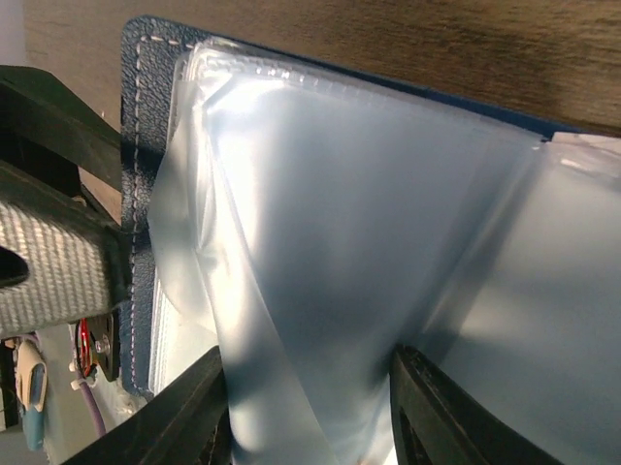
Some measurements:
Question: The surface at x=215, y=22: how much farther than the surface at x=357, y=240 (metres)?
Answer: 0.076

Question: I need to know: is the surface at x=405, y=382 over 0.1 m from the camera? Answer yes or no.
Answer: no

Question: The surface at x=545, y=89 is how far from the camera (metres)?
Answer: 0.074

